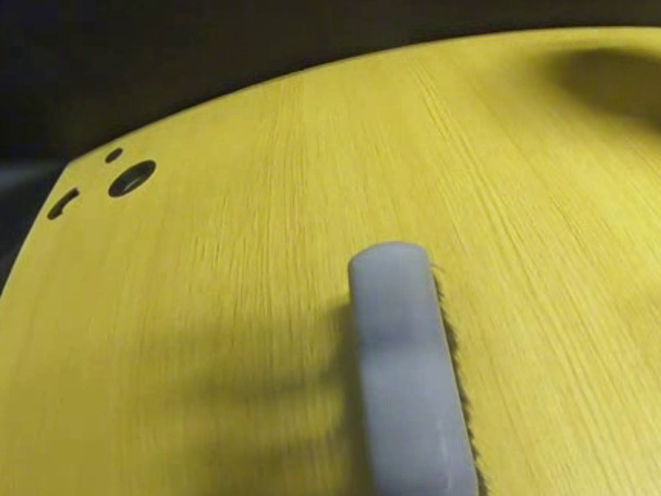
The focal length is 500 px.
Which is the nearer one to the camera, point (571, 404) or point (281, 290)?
point (571, 404)

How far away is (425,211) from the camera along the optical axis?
29.5cm

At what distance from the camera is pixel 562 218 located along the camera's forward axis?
263mm

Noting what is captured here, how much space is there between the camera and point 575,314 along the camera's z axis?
21.5 cm

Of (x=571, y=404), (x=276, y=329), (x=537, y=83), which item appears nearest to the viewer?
(x=571, y=404)

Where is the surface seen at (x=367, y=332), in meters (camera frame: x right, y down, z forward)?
(0.013, 0.034, 0.173)

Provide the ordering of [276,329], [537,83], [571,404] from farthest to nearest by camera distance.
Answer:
1. [537,83]
2. [276,329]
3. [571,404]

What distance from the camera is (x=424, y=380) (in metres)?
0.153

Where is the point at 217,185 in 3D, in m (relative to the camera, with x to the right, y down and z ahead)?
(-0.092, -0.060, 0.388)

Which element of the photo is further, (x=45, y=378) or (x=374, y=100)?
(x=374, y=100)

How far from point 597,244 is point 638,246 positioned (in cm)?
2.4

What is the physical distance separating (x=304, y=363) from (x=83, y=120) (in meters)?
0.453

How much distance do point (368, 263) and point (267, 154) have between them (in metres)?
0.234

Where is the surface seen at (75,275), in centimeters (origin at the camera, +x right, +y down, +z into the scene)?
(-21.2, 1.2, 37.0)

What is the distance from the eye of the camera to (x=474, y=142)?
1.104ft

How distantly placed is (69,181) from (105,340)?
0.303 metres

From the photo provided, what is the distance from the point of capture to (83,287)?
35.4 cm

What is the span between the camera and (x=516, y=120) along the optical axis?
346 mm

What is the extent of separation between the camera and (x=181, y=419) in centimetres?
24.0

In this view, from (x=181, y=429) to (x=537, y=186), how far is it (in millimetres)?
262

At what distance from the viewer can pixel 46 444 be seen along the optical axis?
25.8 cm

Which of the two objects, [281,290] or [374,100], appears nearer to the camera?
[281,290]

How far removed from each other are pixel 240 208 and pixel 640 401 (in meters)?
0.290
